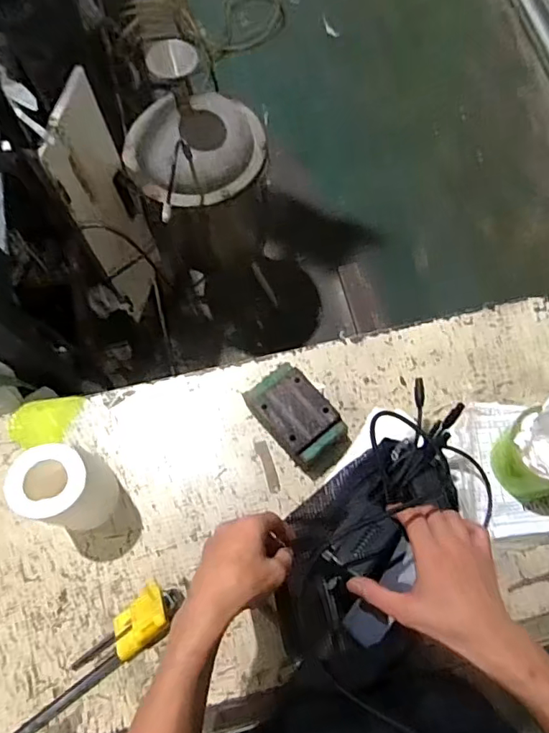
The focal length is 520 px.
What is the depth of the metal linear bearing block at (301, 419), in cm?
62.2
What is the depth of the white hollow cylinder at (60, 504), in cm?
56.9
